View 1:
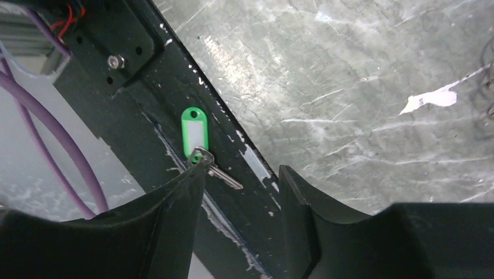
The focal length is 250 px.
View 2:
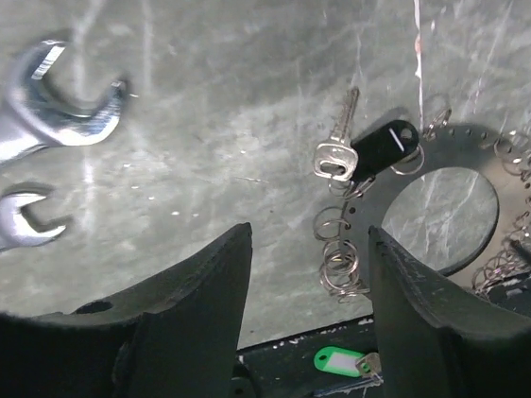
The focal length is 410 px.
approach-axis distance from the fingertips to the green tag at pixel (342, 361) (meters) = 0.01
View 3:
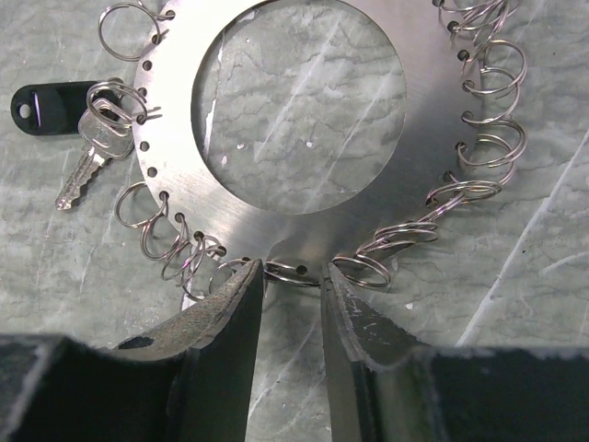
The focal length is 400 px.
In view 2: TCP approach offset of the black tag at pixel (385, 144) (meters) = 0.08
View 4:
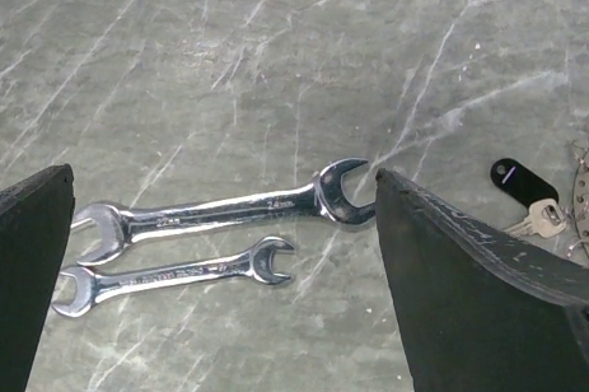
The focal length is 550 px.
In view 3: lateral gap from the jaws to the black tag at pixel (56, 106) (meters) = left by 0.10
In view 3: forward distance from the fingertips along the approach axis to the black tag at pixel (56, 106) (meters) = 0.07
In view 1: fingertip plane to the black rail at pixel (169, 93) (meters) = 0.08
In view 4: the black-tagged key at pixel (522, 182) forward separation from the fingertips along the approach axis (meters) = 0.12
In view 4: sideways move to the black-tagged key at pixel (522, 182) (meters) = right by 0.20
